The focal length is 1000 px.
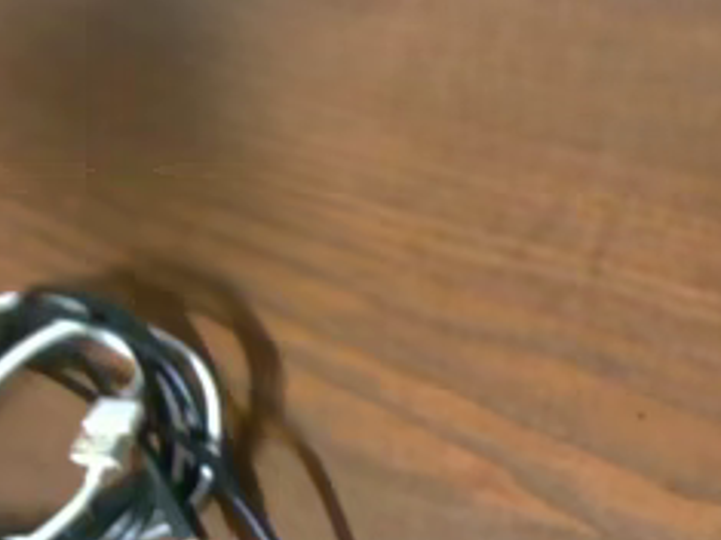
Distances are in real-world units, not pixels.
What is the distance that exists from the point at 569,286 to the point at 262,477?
121mm

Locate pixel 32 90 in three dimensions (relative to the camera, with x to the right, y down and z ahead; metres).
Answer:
(-0.130, -0.072, 0.450)

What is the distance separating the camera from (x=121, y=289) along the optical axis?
15.50 inches

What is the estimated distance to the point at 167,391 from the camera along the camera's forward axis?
0.345 m

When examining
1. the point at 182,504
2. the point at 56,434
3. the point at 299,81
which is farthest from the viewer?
the point at 299,81

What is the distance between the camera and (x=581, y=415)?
31.3 centimetres

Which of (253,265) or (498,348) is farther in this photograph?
(253,265)

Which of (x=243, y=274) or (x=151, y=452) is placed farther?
(x=243, y=274)

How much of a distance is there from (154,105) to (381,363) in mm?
152

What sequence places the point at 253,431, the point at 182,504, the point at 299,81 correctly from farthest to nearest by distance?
1. the point at 299,81
2. the point at 253,431
3. the point at 182,504

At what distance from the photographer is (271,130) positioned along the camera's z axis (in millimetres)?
401

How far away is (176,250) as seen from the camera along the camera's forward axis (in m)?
0.393

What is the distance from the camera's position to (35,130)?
1.445 ft

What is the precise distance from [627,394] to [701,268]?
0.050 m

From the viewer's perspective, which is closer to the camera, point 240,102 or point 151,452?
point 151,452

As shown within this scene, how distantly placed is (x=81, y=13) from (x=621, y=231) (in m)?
0.255

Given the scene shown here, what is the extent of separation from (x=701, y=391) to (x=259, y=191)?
181 mm

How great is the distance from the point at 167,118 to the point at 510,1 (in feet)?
0.467

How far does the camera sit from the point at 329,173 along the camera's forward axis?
38.4cm

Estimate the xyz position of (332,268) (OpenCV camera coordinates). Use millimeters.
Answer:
(-8, 0, 367)

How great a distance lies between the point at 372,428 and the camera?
1.104 feet

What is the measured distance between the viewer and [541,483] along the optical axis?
309 millimetres

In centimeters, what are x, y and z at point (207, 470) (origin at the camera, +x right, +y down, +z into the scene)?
(-4.8, 6.5, 33.3)
